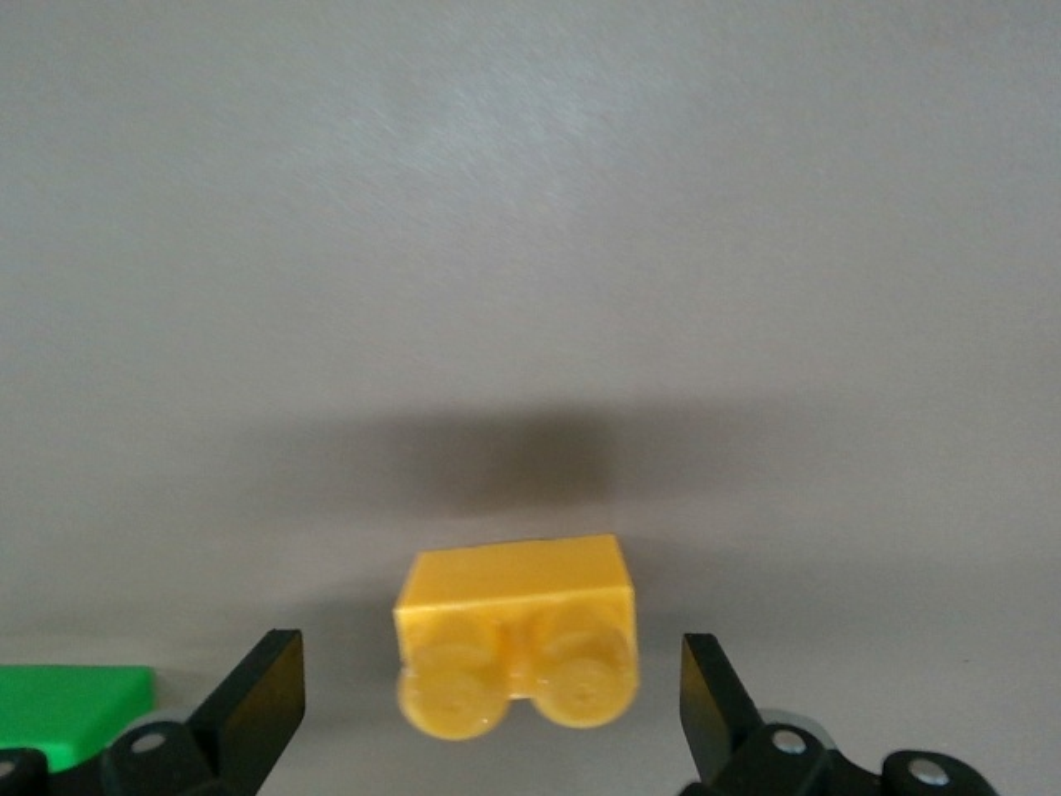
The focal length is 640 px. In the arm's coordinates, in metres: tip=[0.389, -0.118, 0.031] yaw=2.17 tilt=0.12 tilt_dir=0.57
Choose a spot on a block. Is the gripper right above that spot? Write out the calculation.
Block: at (518, 622)
Going straight down, the gripper lands at: (495, 648)
Error right in the picture ≈ 0.006 m
Error up in the picture ≈ 0.005 m
Picture right, in the arm's axes = (cos(yaw), sin(yaw)) = (cos(2.17), sin(2.17)) = (-0.564, 0.826)
Picture up, in the arm's axes = (-sin(yaw), cos(yaw)) = (-0.826, -0.564)
Move = error right · picture right + error up · picture up = 0.006 · (-0.564, 0.826) + 0.005 · (-0.826, -0.564) = (-0.008, 0.002) m
New position = tip + move = (0.389, -0.118) + (-0.008, 0.002) = (0.381, -0.116) m
Distance to move = √((-0.008)² + 0.002²) = 0.008 m
Lined up (within 0.02 m)? 0.008 < 0.02, so yes
